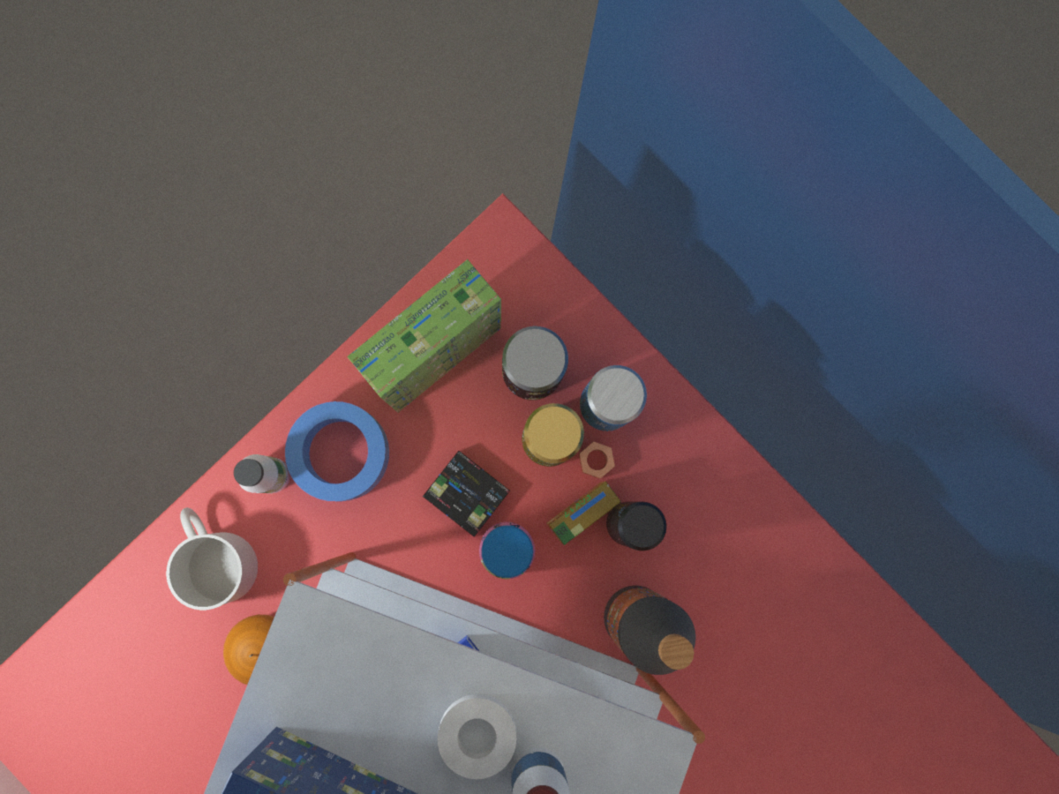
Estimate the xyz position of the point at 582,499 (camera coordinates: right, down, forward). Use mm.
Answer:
(60, 117, 1220)

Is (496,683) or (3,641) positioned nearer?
(496,683)

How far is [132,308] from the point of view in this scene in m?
2.229

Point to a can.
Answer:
(612, 398)

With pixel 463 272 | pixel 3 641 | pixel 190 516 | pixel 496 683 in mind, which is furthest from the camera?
pixel 3 641

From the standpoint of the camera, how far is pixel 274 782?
752 mm

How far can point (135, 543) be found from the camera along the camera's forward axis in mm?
1267

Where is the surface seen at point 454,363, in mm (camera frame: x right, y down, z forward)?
(-89, -40, 1280)

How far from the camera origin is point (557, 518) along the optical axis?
1217 millimetres

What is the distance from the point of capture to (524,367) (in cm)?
119.0

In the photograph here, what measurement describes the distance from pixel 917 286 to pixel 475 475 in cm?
54.7

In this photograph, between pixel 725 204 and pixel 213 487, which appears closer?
pixel 725 204

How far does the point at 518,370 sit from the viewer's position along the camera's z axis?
119.0cm

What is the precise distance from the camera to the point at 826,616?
1282mm

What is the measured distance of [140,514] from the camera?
218.8 centimetres

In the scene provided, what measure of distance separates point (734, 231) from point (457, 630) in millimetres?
541

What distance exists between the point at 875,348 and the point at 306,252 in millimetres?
1408

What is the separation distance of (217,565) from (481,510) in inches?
12.55
